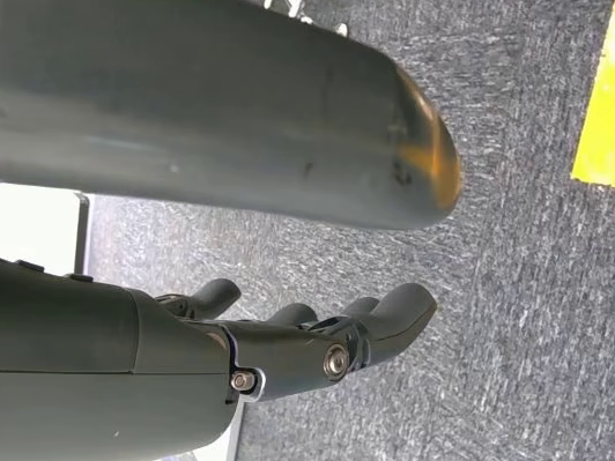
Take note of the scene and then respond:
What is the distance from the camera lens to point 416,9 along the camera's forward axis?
56.2 centimetres

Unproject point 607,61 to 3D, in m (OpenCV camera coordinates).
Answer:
(0.235, -0.133, 0.401)

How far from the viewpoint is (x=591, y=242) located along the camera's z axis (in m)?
0.41

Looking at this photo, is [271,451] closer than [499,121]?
No

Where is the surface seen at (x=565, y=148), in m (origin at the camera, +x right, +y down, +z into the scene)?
(0.217, -0.069, 0.430)

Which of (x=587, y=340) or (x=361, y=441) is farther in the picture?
(x=361, y=441)

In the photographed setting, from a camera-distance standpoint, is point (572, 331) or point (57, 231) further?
point (57, 231)

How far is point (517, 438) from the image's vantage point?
0.47m

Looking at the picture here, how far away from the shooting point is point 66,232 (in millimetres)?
1595

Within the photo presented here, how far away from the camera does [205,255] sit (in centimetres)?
100.8

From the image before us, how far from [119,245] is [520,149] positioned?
1271mm

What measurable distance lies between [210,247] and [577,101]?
71.8 centimetres

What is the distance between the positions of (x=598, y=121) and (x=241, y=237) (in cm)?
60.4

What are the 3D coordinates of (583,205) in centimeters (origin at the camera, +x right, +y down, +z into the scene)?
(22.6, -2.1, 41.9)

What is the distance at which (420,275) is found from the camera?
1.842 feet

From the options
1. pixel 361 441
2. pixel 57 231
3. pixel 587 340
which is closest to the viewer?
pixel 587 340

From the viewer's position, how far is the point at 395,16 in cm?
58.8

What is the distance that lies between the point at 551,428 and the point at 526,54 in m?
0.33

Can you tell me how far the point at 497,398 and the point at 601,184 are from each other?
0.22 m

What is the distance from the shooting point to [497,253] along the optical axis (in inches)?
19.03

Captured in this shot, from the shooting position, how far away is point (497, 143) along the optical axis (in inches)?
18.96

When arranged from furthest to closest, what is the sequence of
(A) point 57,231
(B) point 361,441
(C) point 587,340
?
(A) point 57,231 > (B) point 361,441 > (C) point 587,340

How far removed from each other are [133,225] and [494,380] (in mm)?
1119
